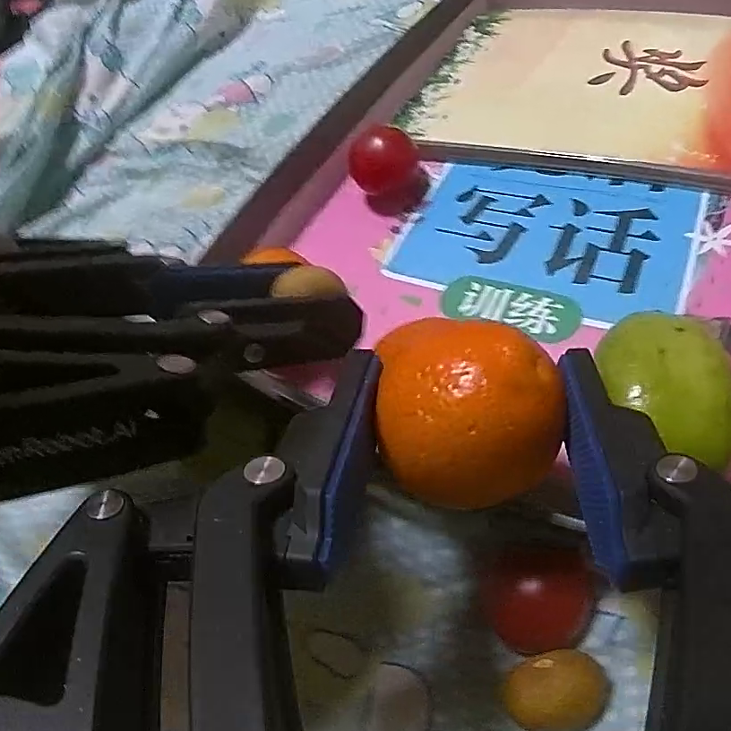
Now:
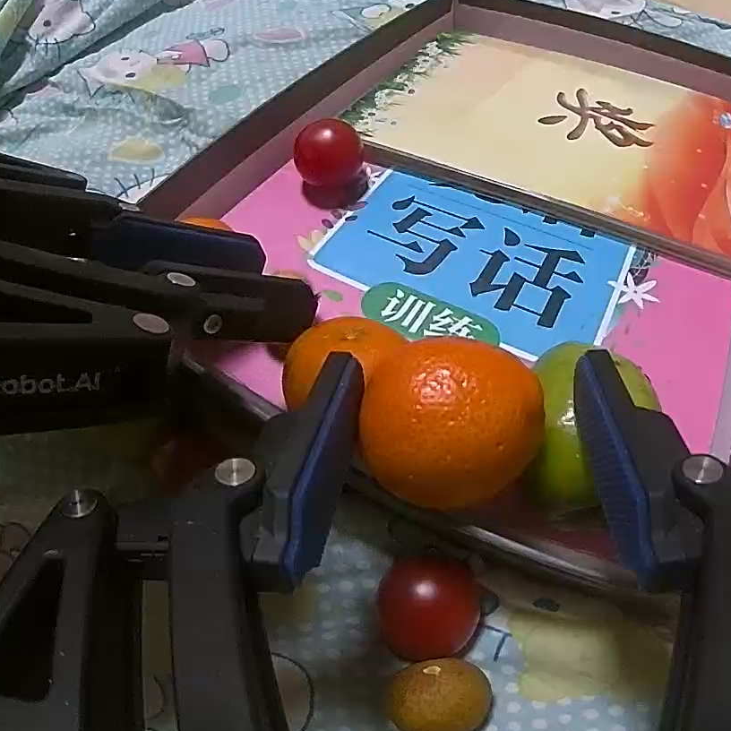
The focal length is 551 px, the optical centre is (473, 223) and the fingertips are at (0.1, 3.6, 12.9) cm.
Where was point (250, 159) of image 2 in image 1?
[310, 182]
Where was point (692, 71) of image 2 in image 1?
out of view
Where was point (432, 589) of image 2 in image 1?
[537, 582]
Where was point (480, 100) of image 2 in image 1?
[528, 75]
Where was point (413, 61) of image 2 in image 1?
[454, 50]
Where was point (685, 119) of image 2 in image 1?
out of view
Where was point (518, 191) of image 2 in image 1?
[579, 158]
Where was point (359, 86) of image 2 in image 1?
[404, 87]
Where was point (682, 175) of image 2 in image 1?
out of view
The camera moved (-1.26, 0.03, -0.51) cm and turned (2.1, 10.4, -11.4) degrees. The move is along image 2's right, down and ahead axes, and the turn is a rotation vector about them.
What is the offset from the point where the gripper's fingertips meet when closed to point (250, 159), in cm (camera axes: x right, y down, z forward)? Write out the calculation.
Match in image 1: (310, 182)
Lens distortion: too large to triangulate
Estimated depth ~ 23.3 cm
Right of the camera ~ -10.1 cm
Down from the camera ~ -2.9 cm
From the fingertips = (right, down, depth) - fingertips = (-10.1, -2.9, 23.3) - (0.1, 3.6, 12.9) = (-10.2, -6.5, 10.4) cm
Between the fingers? no
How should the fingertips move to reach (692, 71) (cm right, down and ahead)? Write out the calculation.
Match in image 1: out of view, so can't triangulate
Estimated depth ~ 31.3 cm
Right of the camera ~ 13.5 cm
Down from the camera ~ -9.4 cm
From the fingertips = (right, down, depth) - fingertips = (13.5, -9.4, 31.3) - (0.1, 3.6, 12.9) = (13.4, -13.0, 18.4) cm
Between the fingers? no
